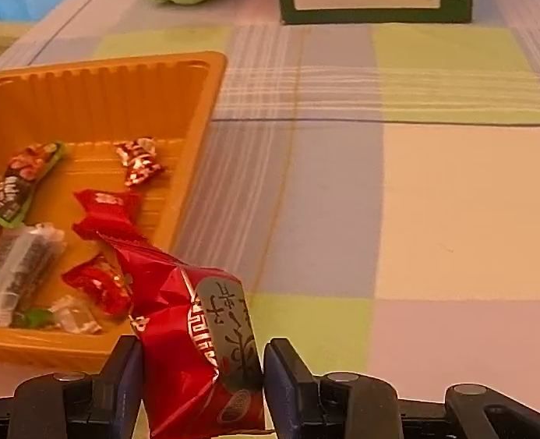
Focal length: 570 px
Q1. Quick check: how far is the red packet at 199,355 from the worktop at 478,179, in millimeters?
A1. about 320 millimetres

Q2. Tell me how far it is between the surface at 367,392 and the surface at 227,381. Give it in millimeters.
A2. about 46 millimetres

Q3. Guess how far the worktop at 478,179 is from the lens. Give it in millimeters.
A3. about 400 millimetres

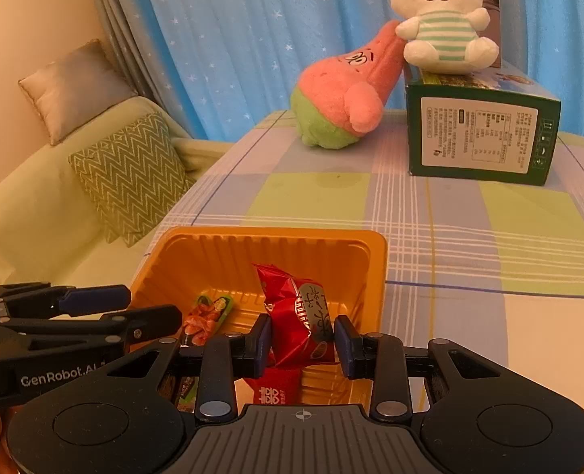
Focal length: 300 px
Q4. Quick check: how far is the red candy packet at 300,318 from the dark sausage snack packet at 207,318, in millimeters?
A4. about 152 millimetres

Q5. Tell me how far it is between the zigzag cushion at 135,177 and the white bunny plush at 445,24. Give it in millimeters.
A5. about 1040 millimetres

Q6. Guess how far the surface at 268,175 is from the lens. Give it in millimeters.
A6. about 448 millimetres

